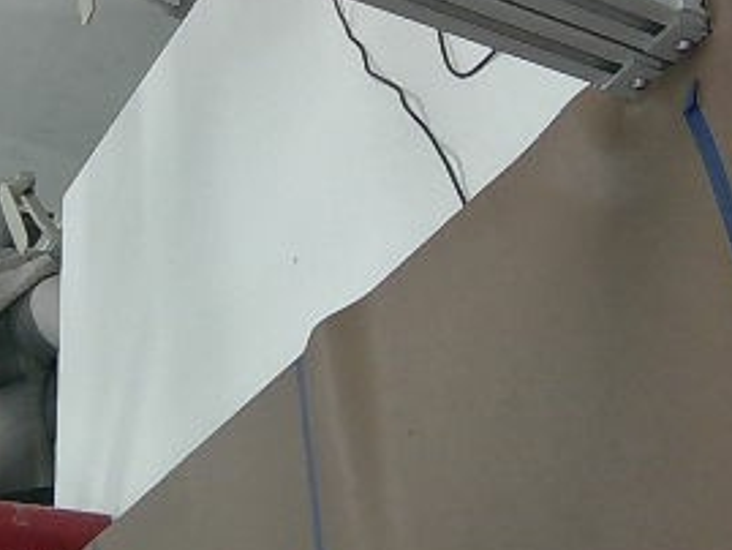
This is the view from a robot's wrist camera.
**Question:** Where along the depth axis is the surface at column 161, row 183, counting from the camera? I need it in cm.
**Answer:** I'd estimate 156.0 cm.

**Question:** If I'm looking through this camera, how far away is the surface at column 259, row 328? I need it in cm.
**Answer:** It's 124.7 cm away.

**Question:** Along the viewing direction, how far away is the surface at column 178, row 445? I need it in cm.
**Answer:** I'd estimate 135.4 cm.

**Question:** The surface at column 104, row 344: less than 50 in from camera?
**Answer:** No.

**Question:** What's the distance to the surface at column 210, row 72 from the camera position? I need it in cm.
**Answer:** The camera is 149.5 cm from the surface at column 210, row 72.

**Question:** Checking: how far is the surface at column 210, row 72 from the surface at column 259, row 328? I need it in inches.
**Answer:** It's about 15.5 in.

